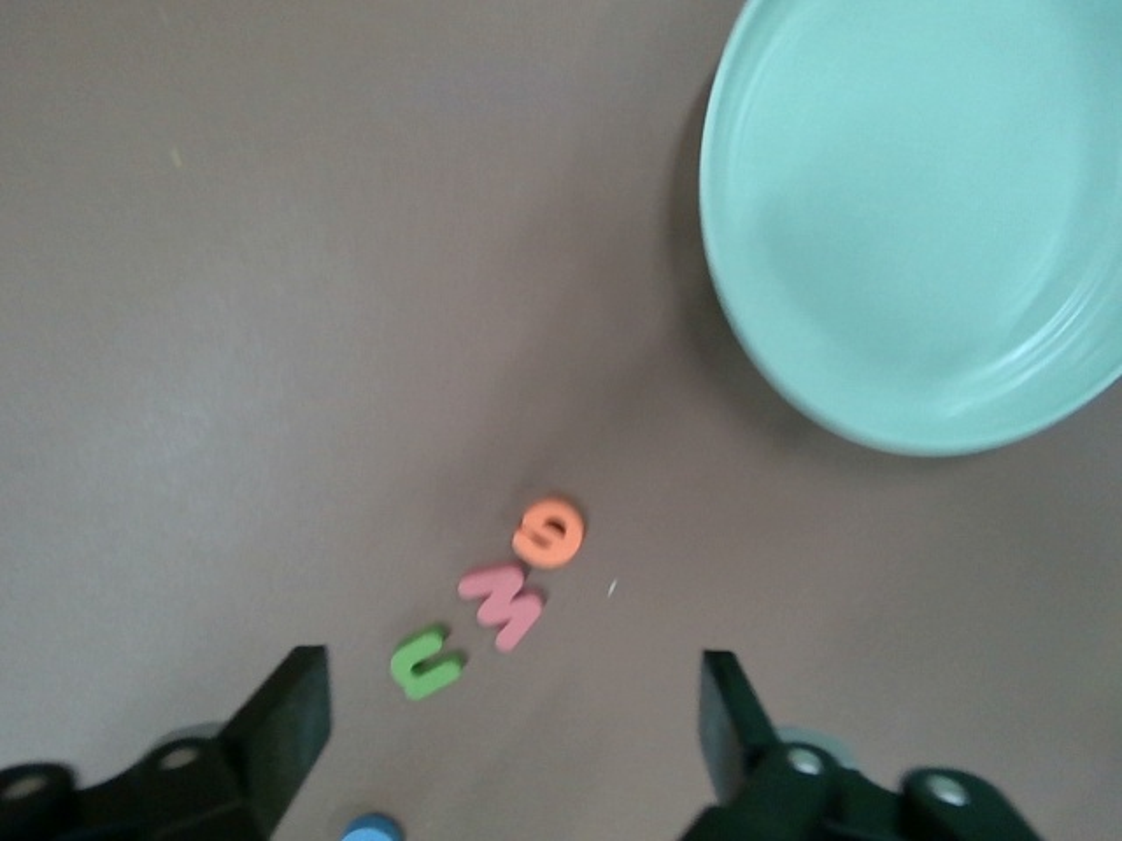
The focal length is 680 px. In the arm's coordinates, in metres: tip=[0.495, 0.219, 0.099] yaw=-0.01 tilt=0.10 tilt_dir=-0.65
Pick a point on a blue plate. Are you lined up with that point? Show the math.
Blue plate: at (914, 156)
Where the gripper would land: (514, 530)
Error right in the picture ≈ 0.154 m
Error up in the picture ≈ 0.140 m
Picture right, in the arm's axes = (cos(yaw), sin(yaw)) = (cos(-0.01), sin(-0.01)) = (1.000, -0.010)
Picture up, in the arm's axes = (-sin(yaw), cos(yaw)) = (0.010, 1.000)
Move = error right · picture right + error up · picture up = 0.154 · (1.000, -0.010) + 0.140 · (0.010, 1.000) = (0.155, 0.138) m
New position = tip + move = (0.495, 0.219) + (0.155, 0.138) = (0.650, 0.357) m
Length of the move = √(0.155² + 0.138²) = 0.208 m
Lined up (within 0.02 m)? 0.208 ≥ 0.02, so no
